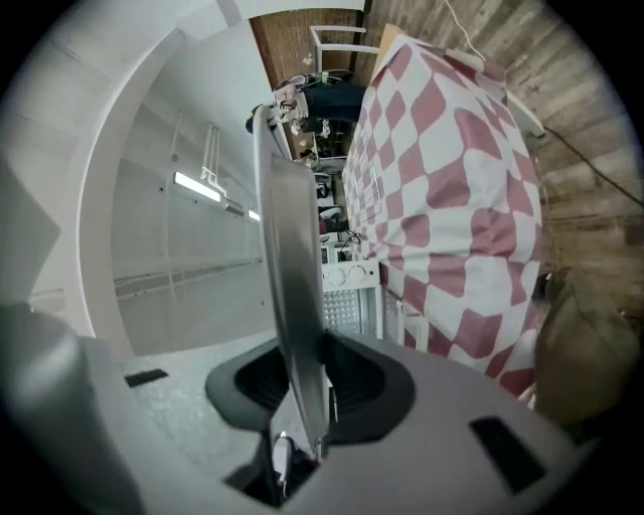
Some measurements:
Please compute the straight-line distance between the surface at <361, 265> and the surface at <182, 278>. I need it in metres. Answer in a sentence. The distance is about 3.23 metres.
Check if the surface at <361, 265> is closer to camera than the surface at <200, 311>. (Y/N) Y
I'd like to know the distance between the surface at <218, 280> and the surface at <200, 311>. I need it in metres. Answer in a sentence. That's roughly 0.99 metres.
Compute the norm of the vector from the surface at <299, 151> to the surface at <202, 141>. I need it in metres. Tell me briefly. Approximately 2.44 metres.
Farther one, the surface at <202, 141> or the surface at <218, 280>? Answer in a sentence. The surface at <218, 280> sits farther back.
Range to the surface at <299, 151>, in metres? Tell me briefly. Close to 3.67 metres.
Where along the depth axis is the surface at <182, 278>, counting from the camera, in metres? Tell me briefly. Estimated at 2.31 metres.
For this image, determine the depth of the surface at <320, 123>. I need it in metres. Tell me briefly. Approximately 2.54 metres.
